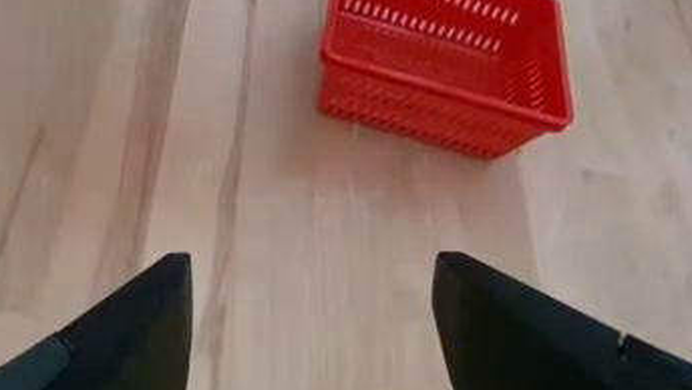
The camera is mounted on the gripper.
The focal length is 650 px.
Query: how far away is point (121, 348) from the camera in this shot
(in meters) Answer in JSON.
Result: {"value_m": 0.068}
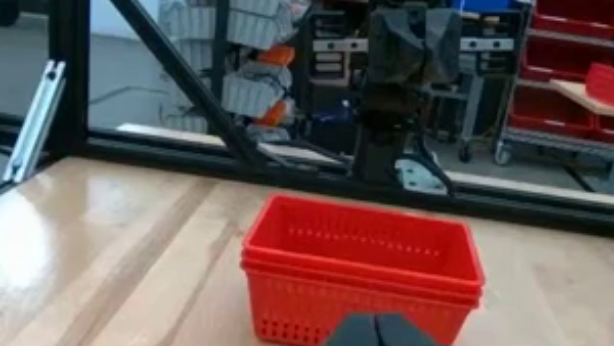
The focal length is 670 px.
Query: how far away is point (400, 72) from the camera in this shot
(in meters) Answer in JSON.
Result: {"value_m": 0.551}
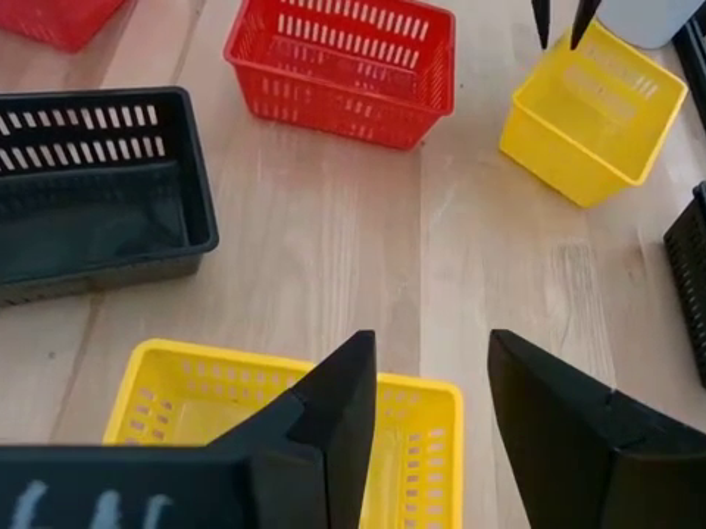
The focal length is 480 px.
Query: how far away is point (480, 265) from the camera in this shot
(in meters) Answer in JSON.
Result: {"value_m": 0.329}
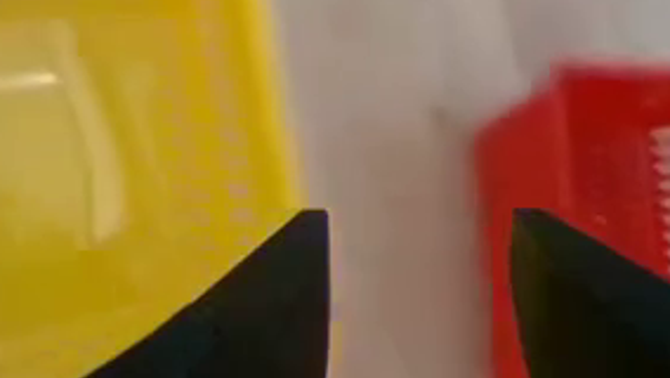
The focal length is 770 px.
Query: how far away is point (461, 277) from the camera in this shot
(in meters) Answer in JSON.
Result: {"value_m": 0.272}
